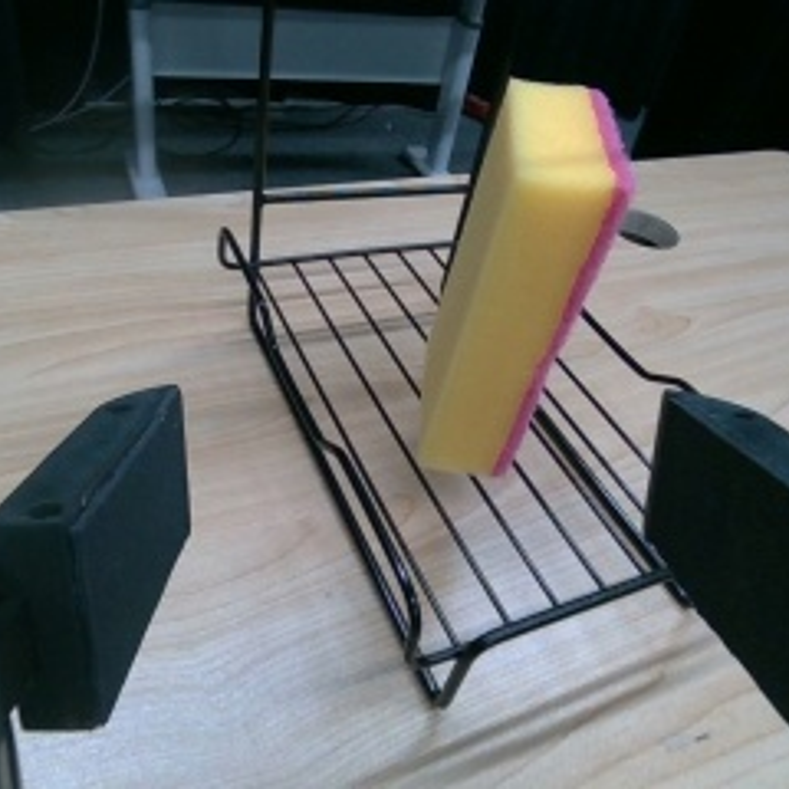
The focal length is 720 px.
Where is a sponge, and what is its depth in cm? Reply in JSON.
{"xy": [553, 182], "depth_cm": 17.3}
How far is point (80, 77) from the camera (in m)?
1.74
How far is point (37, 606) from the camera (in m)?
0.07
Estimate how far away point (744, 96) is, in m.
1.17
